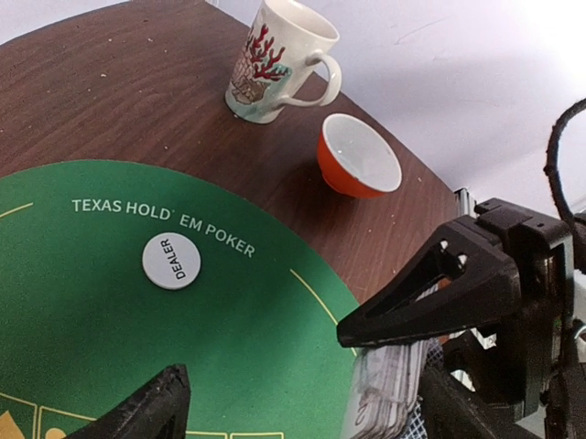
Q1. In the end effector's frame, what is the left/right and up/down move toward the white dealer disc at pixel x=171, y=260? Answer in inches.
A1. Left by 4.1 inches, then down by 1.2 inches

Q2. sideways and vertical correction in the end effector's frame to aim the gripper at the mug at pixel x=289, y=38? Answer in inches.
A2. Left by 0.7 inches, then up by 5.7 inches

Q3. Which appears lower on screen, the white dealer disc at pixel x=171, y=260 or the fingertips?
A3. The fingertips

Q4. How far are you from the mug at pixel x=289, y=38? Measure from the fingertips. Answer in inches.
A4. About 11.4 inches

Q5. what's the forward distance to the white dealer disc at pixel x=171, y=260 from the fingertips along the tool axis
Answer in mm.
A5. About 129 millimeters

